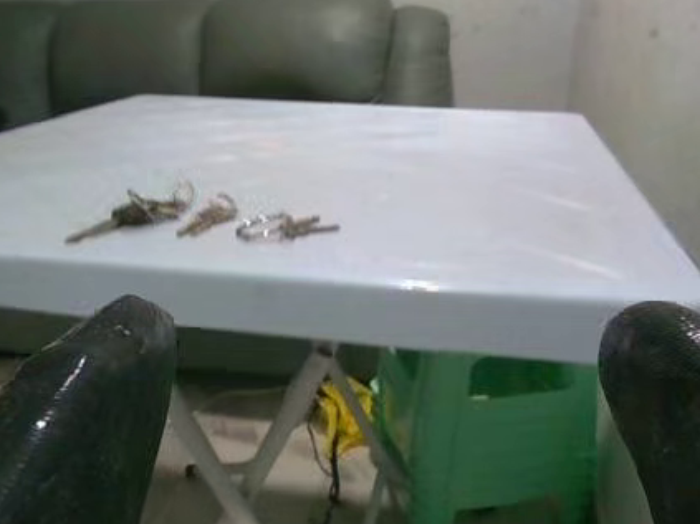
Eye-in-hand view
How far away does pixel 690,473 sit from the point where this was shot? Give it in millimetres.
78

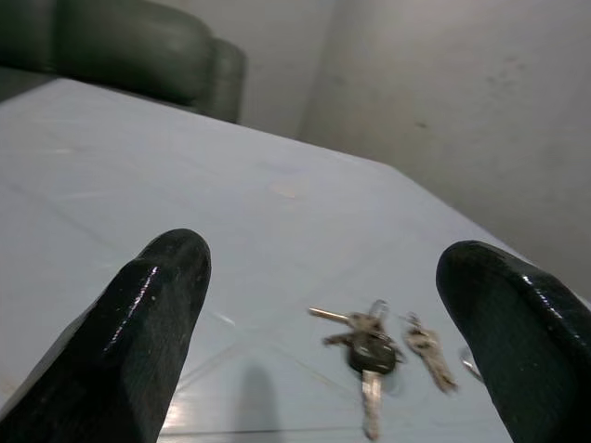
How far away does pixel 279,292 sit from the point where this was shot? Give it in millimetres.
297

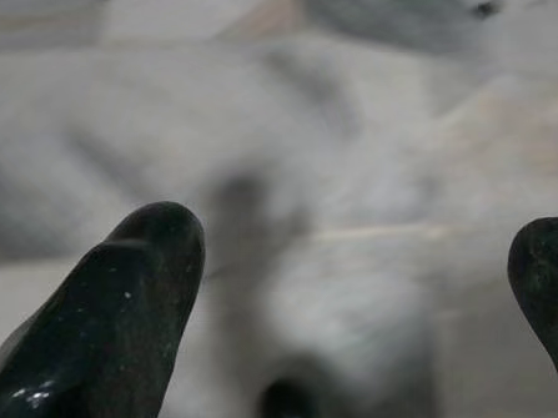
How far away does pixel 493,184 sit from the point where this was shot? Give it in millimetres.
770

